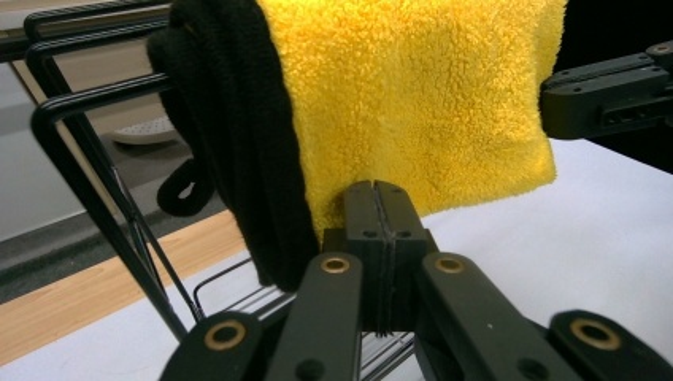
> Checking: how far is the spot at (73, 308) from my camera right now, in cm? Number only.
34.6
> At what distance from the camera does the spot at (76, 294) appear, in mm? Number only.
359
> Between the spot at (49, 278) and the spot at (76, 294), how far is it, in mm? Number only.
1012
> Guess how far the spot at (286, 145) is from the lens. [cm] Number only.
10.4
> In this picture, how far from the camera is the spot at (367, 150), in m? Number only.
0.104
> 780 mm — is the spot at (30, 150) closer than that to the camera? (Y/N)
N
